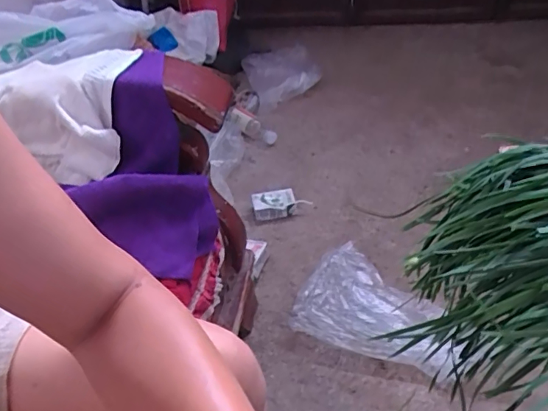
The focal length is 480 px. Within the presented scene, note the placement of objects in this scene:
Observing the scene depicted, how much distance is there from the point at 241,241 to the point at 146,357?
1.826 ft

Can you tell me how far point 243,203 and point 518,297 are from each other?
0.99 meters

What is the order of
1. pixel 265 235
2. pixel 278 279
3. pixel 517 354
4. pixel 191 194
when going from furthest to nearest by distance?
pixel 265 235 → pixel 278 279 → pixel 191 194 → pixel 517 354

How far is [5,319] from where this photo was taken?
1.479ft

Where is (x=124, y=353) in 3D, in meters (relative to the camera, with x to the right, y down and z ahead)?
(-0.098, 0.096, 0.316)

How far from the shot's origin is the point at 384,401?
875 mm

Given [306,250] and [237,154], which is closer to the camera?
[306,250]

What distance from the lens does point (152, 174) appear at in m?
0.67

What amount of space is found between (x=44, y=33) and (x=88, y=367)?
2.668 feet

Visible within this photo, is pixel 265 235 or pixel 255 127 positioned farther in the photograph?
pixel 255 127

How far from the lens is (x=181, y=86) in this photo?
66.6 centimetres

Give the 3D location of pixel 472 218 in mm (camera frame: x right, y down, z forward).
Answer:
(167, 11, 407)

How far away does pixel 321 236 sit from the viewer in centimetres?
121.2

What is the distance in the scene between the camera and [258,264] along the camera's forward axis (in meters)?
1.12

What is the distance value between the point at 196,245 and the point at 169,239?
1.67 inches

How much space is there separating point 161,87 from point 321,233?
0.67 metres

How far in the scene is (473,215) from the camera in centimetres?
40.6

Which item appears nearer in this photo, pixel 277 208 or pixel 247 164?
pixel 277 208

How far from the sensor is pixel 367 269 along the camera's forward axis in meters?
1.08

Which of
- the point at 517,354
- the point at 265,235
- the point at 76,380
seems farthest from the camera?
the point at 265,235

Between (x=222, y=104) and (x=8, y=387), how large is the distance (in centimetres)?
44.6

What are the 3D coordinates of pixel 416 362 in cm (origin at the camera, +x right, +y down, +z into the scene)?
(26.2, 28.7, 88.9)

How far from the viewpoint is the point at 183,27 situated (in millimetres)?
1541
